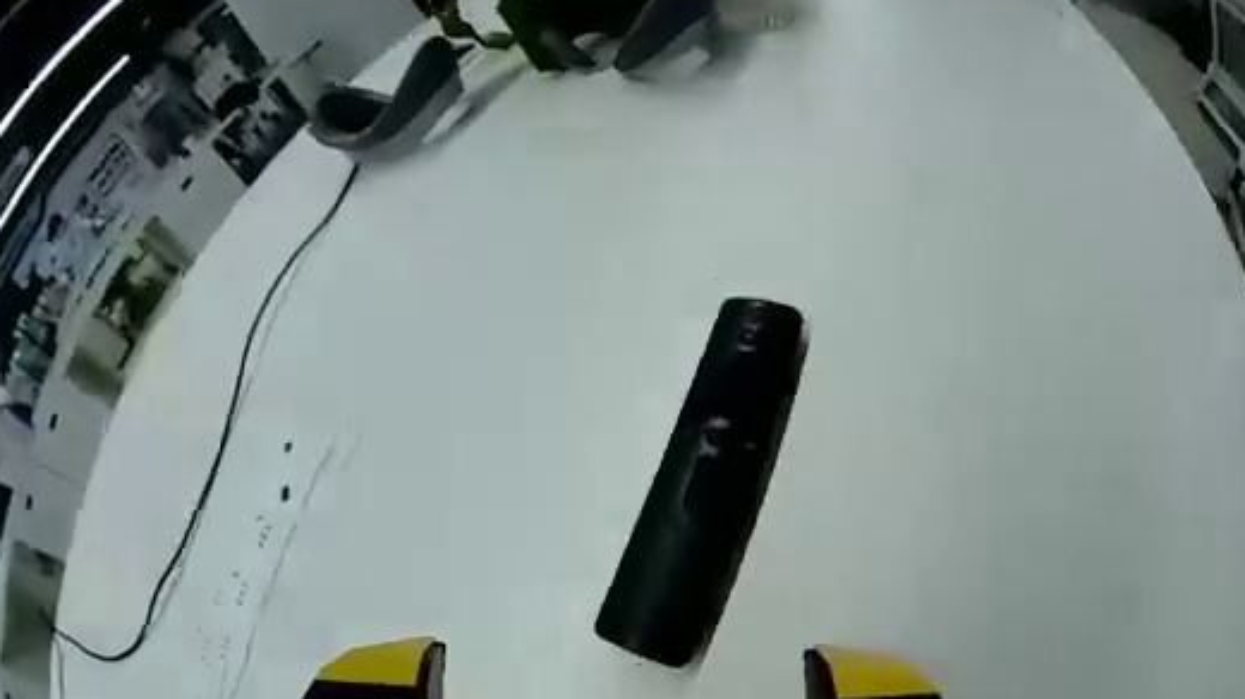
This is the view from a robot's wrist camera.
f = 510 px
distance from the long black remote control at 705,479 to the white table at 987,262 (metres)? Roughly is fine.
Looks like 0.20 m.
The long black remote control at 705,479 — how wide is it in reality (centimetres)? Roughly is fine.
roughly 4 cm
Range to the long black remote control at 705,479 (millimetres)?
Maybe 195 mm.
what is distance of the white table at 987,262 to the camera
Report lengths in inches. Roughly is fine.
Roughly 9 in.
